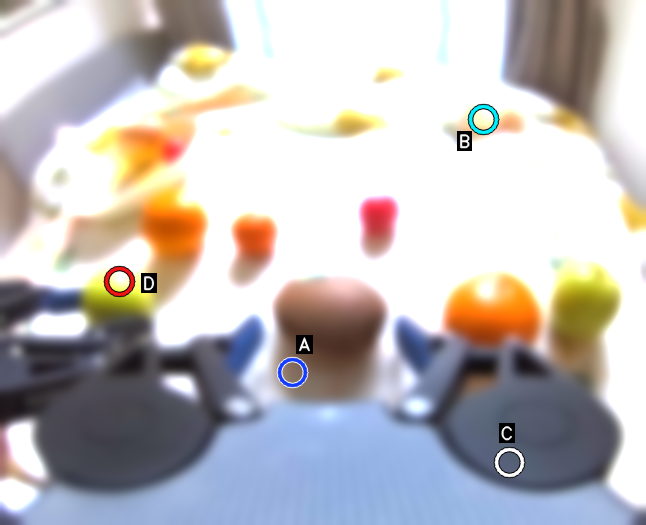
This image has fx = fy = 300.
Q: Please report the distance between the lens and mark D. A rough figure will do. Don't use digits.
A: One hundred fifty-eight millimetres
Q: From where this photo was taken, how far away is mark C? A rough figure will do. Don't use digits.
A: Thirty-five millimetres
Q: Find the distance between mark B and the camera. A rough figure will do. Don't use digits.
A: Six hundred forty-nine millimetres
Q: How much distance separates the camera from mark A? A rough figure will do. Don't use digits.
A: One hundred fifty-five millimetres
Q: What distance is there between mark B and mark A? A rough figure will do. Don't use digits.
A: Seven hundred sixty-three millimetres
